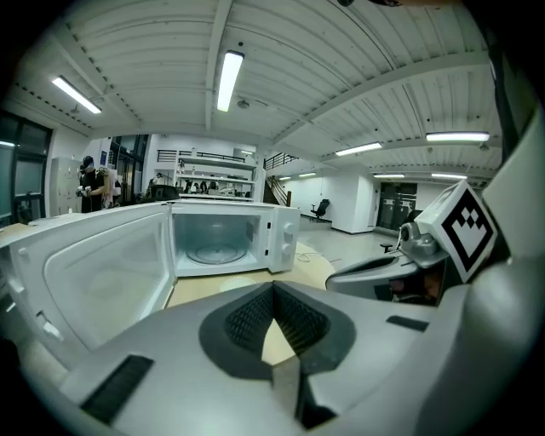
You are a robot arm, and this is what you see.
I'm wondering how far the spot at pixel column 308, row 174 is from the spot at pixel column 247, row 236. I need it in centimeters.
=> roughly 608 cm
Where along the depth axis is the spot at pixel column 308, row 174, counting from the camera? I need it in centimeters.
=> roughly 594 cm
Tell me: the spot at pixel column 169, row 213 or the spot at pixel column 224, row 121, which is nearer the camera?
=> the spot at pixel column 169, row 213
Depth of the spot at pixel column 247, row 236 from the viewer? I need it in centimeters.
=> roughly 60 cm
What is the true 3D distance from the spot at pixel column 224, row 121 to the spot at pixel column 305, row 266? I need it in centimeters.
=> roughly 356 cm
